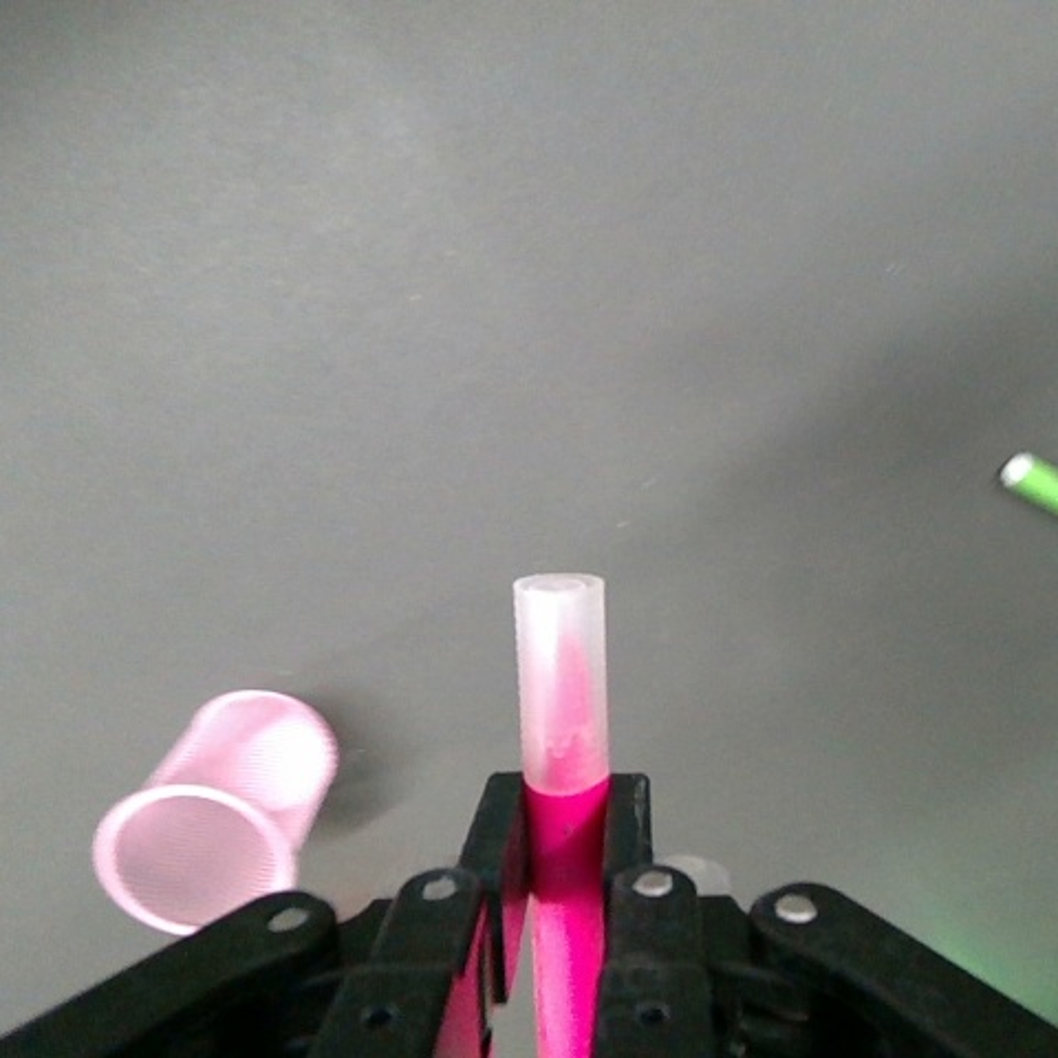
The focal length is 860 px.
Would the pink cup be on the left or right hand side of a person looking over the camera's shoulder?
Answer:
left
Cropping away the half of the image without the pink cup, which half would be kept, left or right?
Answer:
left
